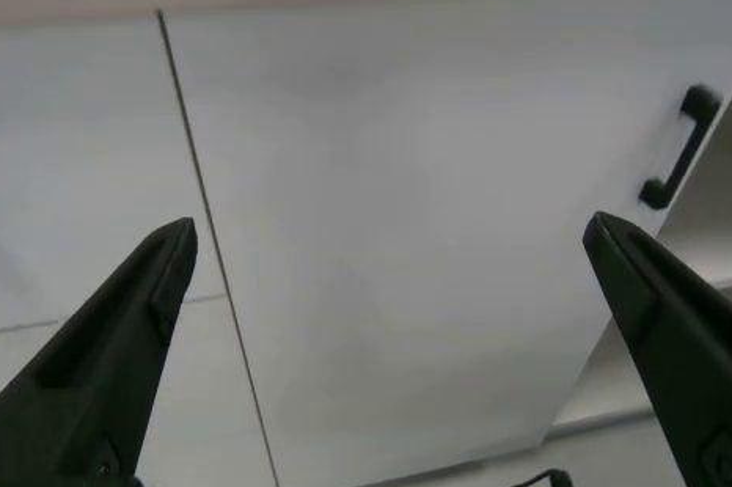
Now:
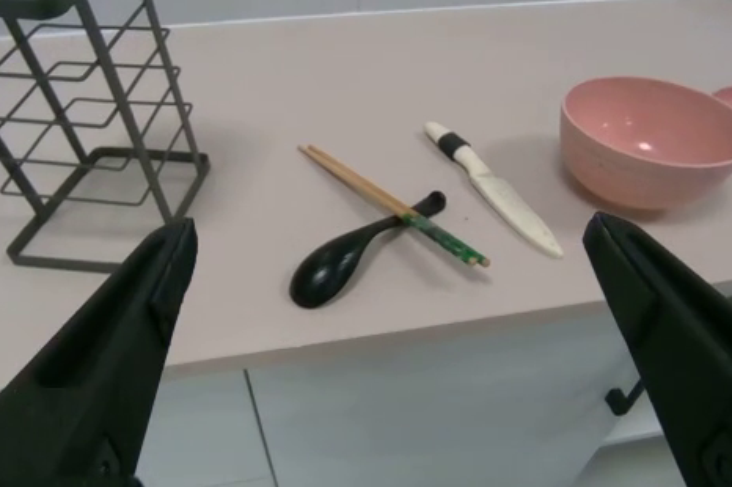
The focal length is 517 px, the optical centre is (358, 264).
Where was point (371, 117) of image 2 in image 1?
out of view
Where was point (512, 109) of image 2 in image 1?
out of view
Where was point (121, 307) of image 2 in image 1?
on the gripper
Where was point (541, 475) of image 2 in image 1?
[555, 335]
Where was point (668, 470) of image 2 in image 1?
hidden
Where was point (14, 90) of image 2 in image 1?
out of view
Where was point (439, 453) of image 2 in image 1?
[435, 269]
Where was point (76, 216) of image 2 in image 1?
out of view
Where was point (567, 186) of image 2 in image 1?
out of view
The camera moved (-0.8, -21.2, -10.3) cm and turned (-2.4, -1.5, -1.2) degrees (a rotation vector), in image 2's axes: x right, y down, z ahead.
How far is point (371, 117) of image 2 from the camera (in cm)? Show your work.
Same point in image 1: out of view, so can't triangulate
Estimated depth ~ 56.2 cm
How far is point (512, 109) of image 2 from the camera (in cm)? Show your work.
Same point in image 1: out of view, so can't triangulate
Estimated depth ~ 57.5 cm
